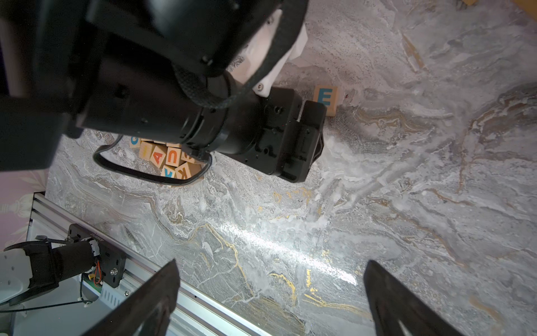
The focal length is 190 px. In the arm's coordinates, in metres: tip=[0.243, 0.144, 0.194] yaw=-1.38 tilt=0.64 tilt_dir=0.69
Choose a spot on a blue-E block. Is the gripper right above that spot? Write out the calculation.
Blue-E block: pixel (326, 97)
Where the gripper would land: (312, 214)
Gap right in the picture ~ 0.023 m
Gap up in the picture ~ 0.144 m
Picture right, in the arm's axes = (cos(yaw), sin(yaw)) = (cos(-1.38), sin(-1.38)) = (0.190, -0.982)
Picture up, in the arm's axes = (-sin(yaw), cos(yaw)) = (0.982, 0.190)
Move = gap right * picture right + gap up * picture up = 0.023 * (0.190, -0.982) + 0.144 * (0.982, 0.190) = (0.146, 0.005) m
New position = tip + move = (0.243, 0.144) + (0.146, 0.005) = (0.389, 0.149) m
Distance to move = sqrt(0.146**2 + 0.005**2) = 0.146 m
Lined up (within 0.02 m)? 0.146 >= 0.02, so no
